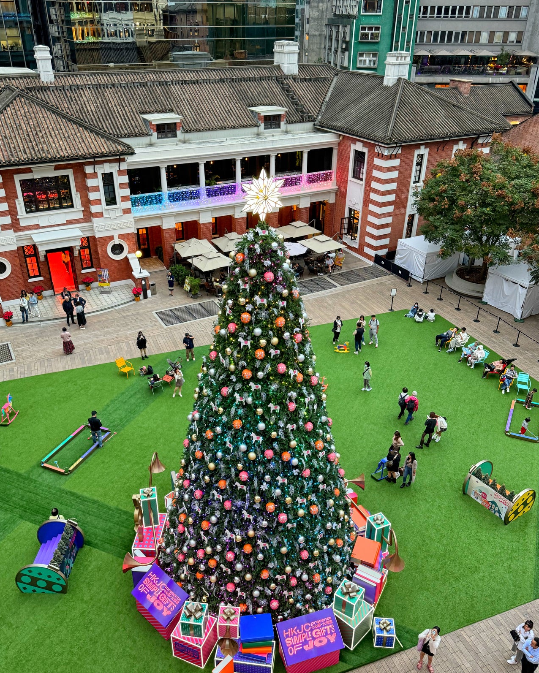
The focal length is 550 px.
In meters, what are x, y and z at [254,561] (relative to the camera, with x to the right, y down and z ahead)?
(-0.32, 5.00, 12.03)

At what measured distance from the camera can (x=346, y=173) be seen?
34213 millimetres

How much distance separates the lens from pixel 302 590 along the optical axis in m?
12.4

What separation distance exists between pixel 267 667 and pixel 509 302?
2182 centimetres

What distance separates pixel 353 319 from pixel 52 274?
625 inches

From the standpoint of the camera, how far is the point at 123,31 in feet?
170

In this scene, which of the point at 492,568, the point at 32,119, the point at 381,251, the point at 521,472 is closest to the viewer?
the point at 492,568

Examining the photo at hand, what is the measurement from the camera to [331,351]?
82.0 feet

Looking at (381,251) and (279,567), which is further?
(381,251)

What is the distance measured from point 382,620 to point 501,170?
22254mm

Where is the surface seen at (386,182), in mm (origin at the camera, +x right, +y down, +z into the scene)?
(6614, -8743, 31632)

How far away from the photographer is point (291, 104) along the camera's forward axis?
115 ft

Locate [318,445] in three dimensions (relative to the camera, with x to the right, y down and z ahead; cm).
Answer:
(106, 235, 1179)

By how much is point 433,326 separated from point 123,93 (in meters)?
21.5

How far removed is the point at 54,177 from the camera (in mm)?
26730

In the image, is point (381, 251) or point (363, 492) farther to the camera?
point (381, 251)

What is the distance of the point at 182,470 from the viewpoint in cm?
1274

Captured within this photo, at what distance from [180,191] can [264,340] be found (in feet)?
73.4

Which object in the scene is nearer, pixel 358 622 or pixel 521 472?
pixel 358 622

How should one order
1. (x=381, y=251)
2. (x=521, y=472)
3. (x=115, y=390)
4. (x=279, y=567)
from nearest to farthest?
1. (x=279, y=567)
2. (x=521, y=472)
3. (x=115, y=390)
4. (x=381, y=251)

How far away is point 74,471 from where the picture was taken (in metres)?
17.8

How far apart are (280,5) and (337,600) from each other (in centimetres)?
6001

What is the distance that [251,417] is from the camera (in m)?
11.3
